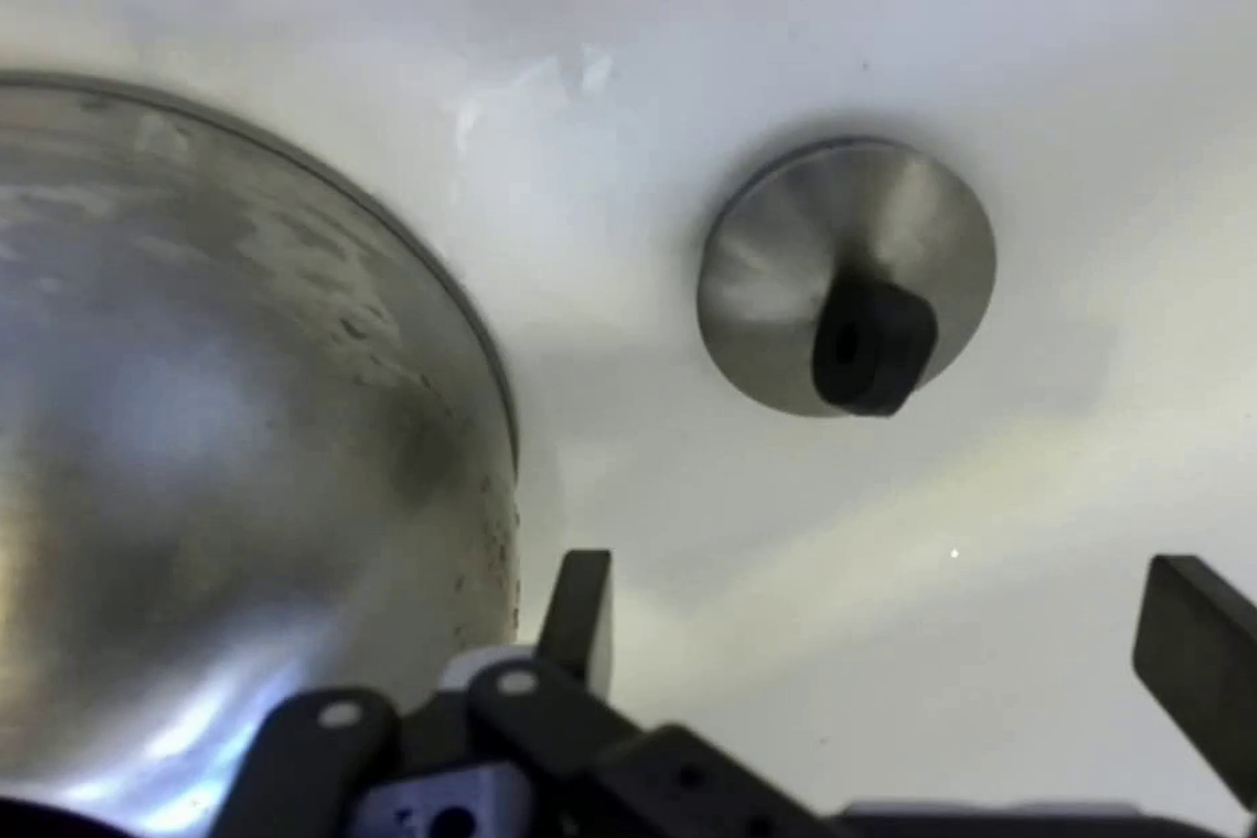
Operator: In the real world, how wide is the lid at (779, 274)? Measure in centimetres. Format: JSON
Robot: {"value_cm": 7.4}
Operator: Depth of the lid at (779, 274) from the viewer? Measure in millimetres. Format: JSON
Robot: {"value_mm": 240}
